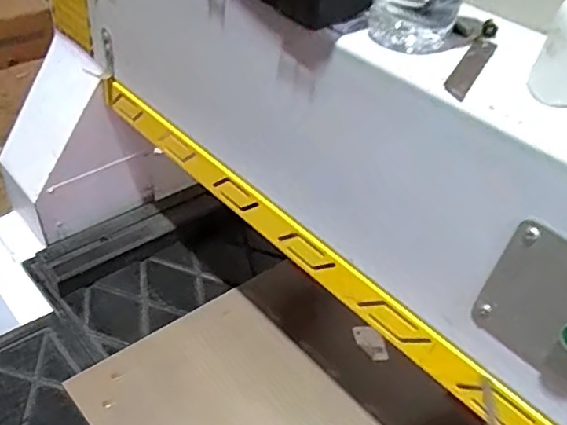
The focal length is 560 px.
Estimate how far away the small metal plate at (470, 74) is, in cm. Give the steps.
Edges: (487, 39), (451, 95)
Physical size ~ 4.9 cm
Size in the image = sqrt((487 - 451)**2 + (95 - 39)**2) = 67 px
Depth = focal length * physical size / size in the image = 560 * 4.9 / 67 = 41.0 cm
